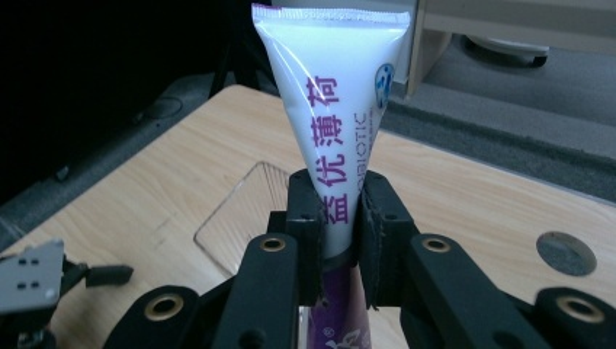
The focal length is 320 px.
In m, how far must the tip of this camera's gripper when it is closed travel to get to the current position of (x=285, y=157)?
0.339

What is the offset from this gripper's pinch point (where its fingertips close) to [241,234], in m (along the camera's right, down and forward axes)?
(-0.070, 0.048, 0.184)

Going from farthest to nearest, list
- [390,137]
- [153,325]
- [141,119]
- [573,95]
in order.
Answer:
[141,119]
[573,95]
[390,137]
[153,325]

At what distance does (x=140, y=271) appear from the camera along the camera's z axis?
35.2 cm

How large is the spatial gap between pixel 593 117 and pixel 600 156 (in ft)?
0.764

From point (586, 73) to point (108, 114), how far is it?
2.210 m

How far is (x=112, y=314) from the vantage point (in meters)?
0.322

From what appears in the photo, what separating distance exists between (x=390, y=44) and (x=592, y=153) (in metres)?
1.477

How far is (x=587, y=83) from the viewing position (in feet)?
4.621

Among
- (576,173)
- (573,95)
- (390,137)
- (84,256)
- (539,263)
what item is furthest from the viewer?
(573,95)

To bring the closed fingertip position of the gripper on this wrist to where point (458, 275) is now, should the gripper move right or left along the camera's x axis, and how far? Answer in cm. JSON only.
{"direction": "right", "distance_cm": 2.0}

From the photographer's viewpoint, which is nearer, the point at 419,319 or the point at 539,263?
the point at 419,319

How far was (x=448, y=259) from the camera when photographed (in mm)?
66

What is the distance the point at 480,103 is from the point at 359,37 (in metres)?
1.549

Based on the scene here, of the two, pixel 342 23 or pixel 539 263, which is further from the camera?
pixel 539 263

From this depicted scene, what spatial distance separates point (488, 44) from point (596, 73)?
0.482 meters

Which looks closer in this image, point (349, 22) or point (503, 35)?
point (349, 22)

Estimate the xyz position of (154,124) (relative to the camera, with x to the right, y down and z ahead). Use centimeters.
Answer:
(-79.1, -26.6, 163.6)

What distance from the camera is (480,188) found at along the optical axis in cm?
37.8

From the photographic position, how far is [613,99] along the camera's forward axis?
131.8 centimetres

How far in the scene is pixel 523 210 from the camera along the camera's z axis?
0.352 metres

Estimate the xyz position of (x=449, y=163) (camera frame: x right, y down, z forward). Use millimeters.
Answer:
(186, -15, 409)

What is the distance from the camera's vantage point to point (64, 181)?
141.8 centimetres

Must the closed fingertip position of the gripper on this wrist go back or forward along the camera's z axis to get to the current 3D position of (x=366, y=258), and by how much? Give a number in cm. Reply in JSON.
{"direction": "back", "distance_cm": 2.6}

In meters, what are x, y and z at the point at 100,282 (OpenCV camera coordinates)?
(-0.209, 0.109, 0.318)

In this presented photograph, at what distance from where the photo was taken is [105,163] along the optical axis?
4.826 feet

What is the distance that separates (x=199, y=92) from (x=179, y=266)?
5.310 feet
